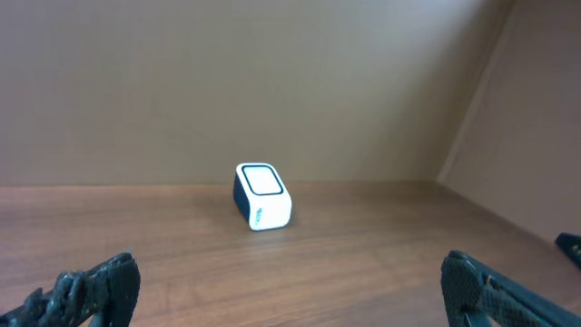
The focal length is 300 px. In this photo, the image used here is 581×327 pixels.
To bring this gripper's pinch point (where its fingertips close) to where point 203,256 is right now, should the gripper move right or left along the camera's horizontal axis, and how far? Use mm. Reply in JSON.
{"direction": "left", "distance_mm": 135}

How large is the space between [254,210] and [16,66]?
43.3 centimetres

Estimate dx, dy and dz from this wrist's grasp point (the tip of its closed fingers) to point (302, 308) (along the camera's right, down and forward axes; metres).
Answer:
(0.017, 0.167, 0.313)

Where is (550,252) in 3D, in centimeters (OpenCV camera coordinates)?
(65.1, 22.3, 73.1)

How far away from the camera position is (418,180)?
3.362 feet

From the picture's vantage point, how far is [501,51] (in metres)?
0.888

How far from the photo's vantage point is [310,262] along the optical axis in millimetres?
500

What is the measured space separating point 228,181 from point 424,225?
1.606 feet

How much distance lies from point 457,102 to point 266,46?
673mm

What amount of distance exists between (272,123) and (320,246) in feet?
0.977

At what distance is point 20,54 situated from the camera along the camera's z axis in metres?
0.445

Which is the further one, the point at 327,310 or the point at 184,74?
the point at 184,74

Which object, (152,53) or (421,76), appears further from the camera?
(421,76)

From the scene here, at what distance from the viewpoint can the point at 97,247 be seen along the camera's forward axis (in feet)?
1.405

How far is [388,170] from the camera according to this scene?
0.933m

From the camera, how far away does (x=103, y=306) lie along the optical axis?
0.250 ft

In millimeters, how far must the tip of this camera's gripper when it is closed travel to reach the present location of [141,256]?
413

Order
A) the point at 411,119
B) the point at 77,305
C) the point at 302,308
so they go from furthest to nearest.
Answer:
the point at 411,119
the point at 302,308
the point at 77,305

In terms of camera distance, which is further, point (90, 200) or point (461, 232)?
point (461, 232)

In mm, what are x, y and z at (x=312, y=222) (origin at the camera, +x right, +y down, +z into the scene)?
(45, 122, 624)

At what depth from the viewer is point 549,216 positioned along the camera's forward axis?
0.789 meters

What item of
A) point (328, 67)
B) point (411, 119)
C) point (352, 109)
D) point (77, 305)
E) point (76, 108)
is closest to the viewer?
point (77, 305)

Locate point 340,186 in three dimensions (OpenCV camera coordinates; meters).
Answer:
(0.139, 0.063, 0.826)

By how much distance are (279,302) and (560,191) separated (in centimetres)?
82.1

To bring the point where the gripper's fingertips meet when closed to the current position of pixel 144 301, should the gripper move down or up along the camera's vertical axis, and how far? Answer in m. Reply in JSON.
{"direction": "down", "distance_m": 0.137}

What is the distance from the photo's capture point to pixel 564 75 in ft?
2.495

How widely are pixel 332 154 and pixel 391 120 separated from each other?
20.5cm
